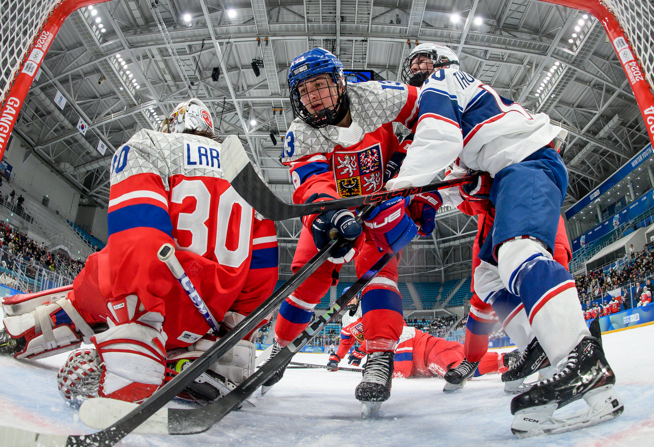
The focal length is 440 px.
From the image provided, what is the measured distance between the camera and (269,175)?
50.0ft

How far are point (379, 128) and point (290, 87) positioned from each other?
1.55 ft

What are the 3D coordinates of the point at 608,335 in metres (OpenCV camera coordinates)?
(2.57, 1.02, 4.15)

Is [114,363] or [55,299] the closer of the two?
[114,363]

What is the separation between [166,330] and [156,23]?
10.5 meters

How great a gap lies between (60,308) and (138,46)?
32.4 ft

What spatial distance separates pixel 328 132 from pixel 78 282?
1.35 m

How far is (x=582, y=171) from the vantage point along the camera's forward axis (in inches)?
642

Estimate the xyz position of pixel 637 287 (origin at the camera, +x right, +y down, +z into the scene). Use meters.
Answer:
(5.93, 1.20, 8.68)

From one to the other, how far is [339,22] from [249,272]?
8.95 meters

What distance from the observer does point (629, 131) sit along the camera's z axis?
44.9 feet

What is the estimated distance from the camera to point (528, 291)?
1236 mm

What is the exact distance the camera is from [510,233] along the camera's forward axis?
1337 mm

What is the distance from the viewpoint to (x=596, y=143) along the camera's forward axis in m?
13.8

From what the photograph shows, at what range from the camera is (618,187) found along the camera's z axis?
45.4ft

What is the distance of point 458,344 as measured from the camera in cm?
450

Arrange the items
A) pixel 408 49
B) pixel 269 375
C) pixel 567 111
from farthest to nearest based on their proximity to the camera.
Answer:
pixel 567 111
pixel 408 49
pixel 269 375

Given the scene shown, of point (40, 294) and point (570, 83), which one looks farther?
point (570, 83)

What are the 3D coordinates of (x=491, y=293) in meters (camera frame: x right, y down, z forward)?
(0.74, 0.32, 2.04)

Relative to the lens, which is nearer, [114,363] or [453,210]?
[114,363]

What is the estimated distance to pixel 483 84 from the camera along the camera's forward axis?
5.84ft

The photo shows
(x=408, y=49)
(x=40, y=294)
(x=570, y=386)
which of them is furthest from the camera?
(x=408, y=49)

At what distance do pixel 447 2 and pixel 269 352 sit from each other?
934 centimetres
